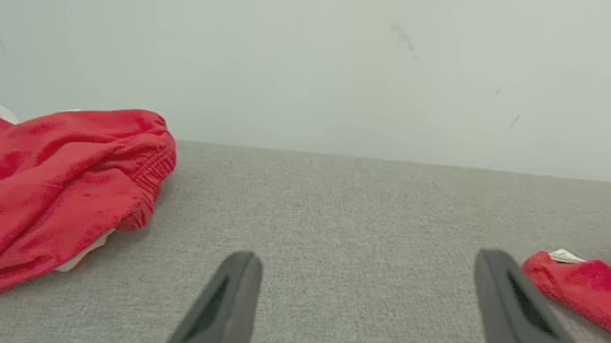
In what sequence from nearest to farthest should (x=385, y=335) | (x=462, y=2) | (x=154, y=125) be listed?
(x=385, y=335) → (x=154, y=125) → (x=462, y=2)

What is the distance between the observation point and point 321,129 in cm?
66.8

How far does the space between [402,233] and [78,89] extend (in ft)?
1.522

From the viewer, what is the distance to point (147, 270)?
287 millimetres

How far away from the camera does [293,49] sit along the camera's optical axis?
62.8 centimetres

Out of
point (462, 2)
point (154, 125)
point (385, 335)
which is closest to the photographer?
point (385, 335)

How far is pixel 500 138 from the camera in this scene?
67.3cm

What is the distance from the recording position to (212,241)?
31.6 centimetres

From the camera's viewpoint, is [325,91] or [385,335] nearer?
[385,335]

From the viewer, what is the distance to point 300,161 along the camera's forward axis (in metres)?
0.445

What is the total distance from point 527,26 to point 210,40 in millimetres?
364

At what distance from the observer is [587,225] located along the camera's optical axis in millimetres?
379

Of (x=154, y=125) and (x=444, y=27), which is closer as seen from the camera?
(x=154, y=125)

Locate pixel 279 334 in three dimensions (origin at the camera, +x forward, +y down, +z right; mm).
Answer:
(250, 78, -13)

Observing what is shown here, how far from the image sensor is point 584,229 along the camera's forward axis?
372 millimetres

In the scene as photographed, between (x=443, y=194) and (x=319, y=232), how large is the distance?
0.123 meters

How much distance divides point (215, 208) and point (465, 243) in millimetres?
164

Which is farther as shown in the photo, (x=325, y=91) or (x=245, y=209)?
(x=325, y=91)

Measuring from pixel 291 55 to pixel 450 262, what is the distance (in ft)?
1.252

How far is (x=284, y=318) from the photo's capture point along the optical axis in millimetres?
260

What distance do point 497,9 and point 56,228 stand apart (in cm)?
52.9

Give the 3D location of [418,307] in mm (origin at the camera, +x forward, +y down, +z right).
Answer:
(274, 73, 60)

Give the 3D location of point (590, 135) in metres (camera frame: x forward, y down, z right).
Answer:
(0.672, -0.047, 0.372)
